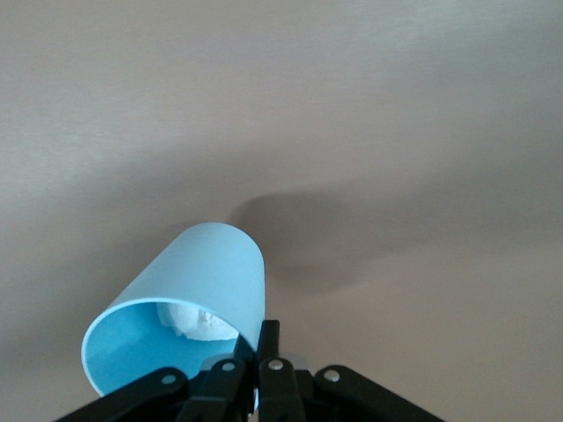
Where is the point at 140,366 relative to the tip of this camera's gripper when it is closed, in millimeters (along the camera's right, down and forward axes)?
(-59, 16, 1)

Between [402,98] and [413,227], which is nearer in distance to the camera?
[402,98]

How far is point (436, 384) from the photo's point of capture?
276 mm

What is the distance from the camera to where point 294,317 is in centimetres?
25.9

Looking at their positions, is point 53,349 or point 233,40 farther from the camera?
point 53,349

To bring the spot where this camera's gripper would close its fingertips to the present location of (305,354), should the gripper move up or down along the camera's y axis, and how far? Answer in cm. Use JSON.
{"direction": "down", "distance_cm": 5.3}

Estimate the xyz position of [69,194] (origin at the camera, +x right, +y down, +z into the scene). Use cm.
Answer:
(-15.0, -1.2, 23.7)

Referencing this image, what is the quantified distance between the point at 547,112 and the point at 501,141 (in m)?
0.030

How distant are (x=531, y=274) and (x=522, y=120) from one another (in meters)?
0.112

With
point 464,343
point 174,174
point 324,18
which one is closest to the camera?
point 324,18

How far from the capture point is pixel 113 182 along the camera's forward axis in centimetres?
23.2

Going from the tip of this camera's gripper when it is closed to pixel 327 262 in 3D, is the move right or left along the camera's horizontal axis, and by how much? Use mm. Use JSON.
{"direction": "right", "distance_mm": 42}

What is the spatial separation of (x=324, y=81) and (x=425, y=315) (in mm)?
185

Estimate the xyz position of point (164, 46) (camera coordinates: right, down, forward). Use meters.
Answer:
(-0.071, -0.100, 0.202)

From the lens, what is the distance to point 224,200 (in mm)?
232

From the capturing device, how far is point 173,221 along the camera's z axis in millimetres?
238

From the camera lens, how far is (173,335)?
0.193 m

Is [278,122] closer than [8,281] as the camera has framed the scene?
Yes

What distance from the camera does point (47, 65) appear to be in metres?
0.210

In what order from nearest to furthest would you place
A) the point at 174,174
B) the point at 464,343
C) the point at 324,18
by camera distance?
the point at 324,18 → the point at 174,174 → the point at 464,343

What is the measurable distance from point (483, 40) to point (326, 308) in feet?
0.659

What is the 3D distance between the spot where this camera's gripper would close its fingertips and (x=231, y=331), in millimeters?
40

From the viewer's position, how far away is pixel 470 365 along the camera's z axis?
0.269 m

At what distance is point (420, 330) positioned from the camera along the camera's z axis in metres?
0.260

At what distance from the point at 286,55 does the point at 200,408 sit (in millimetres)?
186

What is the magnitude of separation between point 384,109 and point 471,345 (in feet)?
0.638

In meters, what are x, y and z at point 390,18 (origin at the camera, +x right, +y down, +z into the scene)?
(0.061, -0.112, 0.195)
